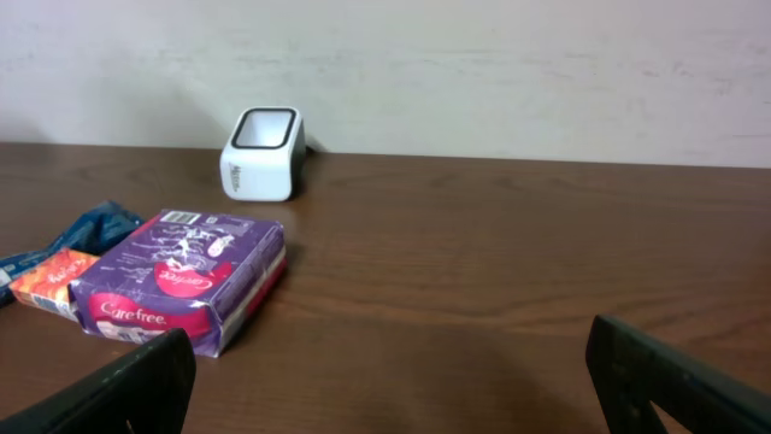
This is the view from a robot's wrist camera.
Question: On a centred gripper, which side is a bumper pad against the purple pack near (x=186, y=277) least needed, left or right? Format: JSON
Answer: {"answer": "right"}

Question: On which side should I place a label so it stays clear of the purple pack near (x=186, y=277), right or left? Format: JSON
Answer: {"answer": "right"}

